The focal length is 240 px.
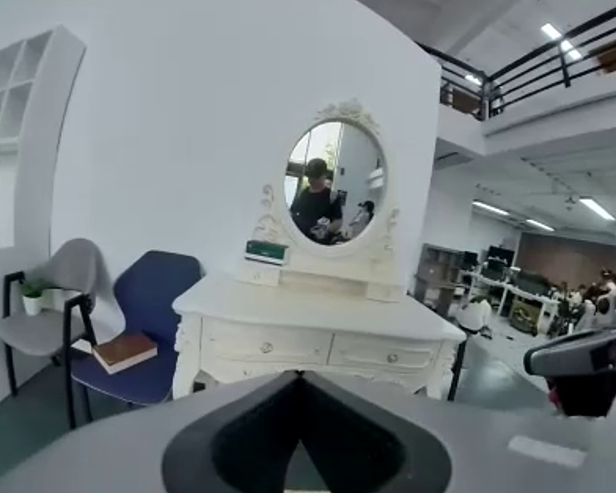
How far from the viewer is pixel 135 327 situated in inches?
34.76

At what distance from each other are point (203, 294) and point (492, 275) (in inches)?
247.44

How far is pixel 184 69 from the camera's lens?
34.24 inches

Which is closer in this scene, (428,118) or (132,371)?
(132,371)

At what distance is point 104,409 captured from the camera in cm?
75.3

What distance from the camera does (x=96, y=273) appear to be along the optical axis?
0.871 m

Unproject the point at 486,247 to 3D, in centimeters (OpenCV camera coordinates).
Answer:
(422.7, -2.9, 492.7)

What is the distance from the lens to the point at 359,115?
97.7cm

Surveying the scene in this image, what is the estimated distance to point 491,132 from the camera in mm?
2639

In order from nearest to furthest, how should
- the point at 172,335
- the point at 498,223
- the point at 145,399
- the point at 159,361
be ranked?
the point at 145,399
the point at 159,361
the point at 172,335
the point at 498,223

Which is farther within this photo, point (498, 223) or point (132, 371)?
point (498, 223)

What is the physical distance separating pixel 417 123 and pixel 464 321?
3414mm

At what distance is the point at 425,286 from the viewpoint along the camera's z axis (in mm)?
4039

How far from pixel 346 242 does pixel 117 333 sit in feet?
3.986

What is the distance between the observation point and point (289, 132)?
3.149 ft

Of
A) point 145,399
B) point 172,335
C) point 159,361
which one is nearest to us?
point 145,399

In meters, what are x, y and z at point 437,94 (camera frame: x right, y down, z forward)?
(0.670, -0.788, 1.041)

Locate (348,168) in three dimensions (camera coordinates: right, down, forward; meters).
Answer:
(0.177, -0.344, 1.022)

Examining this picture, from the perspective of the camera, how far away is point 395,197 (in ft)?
3.456

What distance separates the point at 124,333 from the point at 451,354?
131.5 cm

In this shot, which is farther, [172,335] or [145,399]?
[172,335]

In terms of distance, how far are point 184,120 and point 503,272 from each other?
6539mm

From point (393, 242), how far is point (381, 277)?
17.9 centimetres
